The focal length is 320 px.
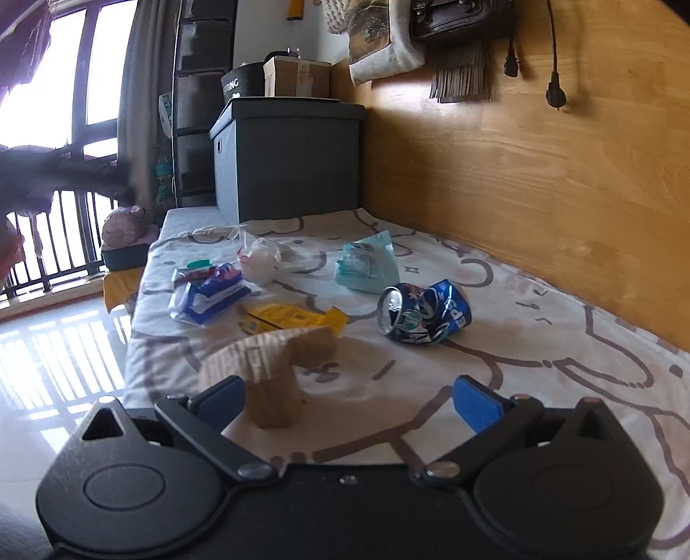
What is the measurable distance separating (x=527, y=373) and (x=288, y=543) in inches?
12.41

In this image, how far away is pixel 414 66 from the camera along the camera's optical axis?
49.9 centimetres

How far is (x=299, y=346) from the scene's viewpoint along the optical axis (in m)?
0.238

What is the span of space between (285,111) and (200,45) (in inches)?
36.67

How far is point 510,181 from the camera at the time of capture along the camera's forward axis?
48.7 cm

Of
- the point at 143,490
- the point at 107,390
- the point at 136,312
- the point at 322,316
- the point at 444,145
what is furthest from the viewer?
the point at 107,390

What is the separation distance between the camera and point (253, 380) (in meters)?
0.222

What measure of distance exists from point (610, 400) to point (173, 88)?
67.61 inches

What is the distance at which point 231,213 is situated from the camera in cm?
85.7

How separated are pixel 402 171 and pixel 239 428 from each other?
691 millimetres

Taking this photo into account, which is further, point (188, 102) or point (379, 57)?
point (188, 102)

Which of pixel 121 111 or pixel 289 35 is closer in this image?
pixel 289 35

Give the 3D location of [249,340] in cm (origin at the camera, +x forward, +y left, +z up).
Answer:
(24.9, 8.4, -3.3)

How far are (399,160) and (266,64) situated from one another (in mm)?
640

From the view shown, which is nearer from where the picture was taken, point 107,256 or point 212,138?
point 212,138

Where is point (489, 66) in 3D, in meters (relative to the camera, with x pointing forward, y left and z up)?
(0.435, -0.251, 0.429)

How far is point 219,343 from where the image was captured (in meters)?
0.330

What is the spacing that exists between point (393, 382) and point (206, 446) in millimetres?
238

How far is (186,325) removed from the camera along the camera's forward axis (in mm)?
357

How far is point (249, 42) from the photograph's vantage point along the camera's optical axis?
3.603 feet

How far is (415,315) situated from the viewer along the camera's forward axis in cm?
32.6

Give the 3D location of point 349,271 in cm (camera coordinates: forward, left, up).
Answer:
(44.7, 0.4, 3.9)

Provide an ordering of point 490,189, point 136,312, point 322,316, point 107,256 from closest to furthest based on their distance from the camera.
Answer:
point 322,316 → point 136,312 → point 490,189 → point 107,256
